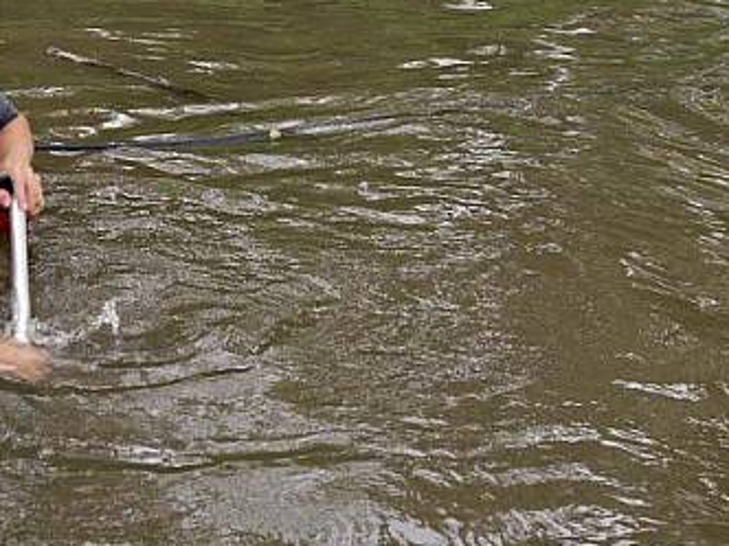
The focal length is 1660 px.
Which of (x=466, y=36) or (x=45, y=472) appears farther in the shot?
(x=466, y=36)

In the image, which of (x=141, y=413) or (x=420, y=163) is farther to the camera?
(x=420, y=163)

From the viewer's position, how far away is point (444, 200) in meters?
6.83

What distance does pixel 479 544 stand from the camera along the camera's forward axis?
13.9 feet

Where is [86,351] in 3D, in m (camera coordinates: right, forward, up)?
(-0.90, 5.40, -0.25)

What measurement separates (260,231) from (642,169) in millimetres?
1820

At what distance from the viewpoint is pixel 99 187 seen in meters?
7.06

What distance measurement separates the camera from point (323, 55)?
9.24 metres

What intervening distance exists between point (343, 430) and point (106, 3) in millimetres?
6224

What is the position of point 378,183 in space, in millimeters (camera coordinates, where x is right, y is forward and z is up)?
(61, 7051, 383)

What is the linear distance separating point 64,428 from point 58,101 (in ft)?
12.4

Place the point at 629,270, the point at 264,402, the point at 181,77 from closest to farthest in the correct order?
the point at 264,402, the point at 629,270, the point at 181,77

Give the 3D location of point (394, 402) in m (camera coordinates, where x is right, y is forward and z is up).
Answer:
(0.09, 5.02, -0.39)

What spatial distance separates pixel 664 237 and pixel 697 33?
3.68 metres

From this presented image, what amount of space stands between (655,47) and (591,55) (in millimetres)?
452

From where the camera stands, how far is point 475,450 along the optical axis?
15.5 feet

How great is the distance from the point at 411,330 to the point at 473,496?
1140 millimetres

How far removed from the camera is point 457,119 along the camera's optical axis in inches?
315

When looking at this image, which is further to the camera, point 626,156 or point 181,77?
point 181,77

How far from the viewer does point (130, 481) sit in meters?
4.57

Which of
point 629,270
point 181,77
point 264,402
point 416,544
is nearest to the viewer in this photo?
point 416,544

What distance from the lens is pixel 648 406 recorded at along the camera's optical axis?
16.3 feet

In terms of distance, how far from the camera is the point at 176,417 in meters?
4.92
